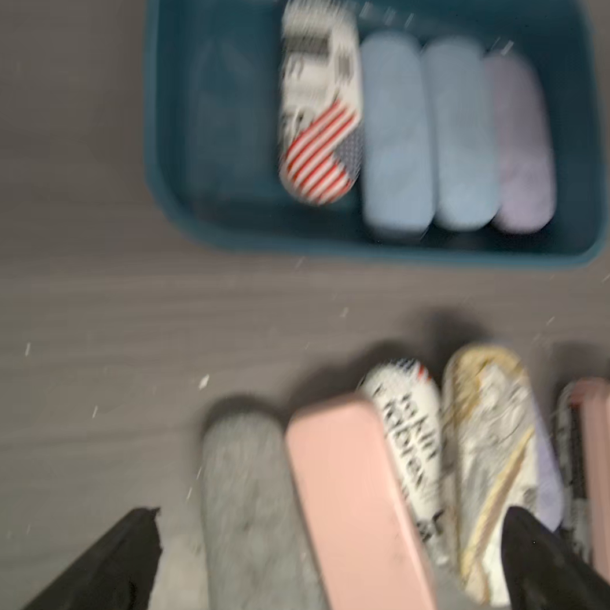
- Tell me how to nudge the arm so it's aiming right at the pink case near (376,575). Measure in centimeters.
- Right 3.8 cm / down 17.2 cm
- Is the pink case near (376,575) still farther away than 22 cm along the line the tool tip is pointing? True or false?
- False
